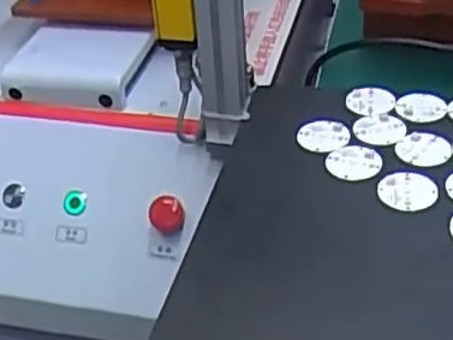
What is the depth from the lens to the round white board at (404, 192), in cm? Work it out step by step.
Edge pixels: (376, 192), (438, 192)
True size across the view ≈ 4.3 cm
Size in pixels = 438 − 376 = 62 px
Focal length ≈ 770 px
Depth = focal length × true size / size in pixels = 770 × 4.3 / 62 = 53.4 cm
